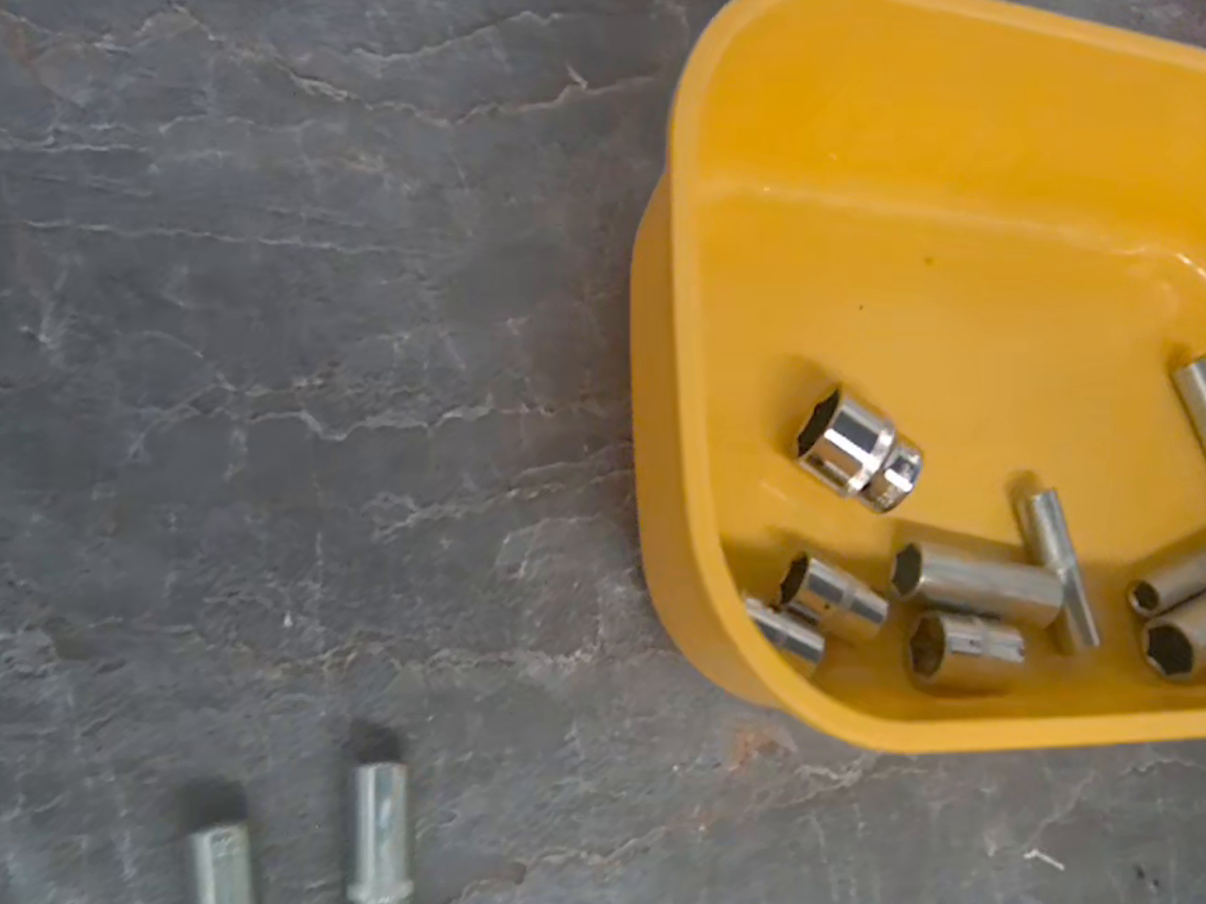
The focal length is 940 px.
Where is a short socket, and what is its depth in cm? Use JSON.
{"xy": [824, 596], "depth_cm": 24.4}
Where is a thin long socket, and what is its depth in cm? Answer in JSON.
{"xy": [377, 894], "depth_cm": 20.6}
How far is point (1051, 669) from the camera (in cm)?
27.9
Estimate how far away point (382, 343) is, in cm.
23.6
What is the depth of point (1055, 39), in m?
0.229
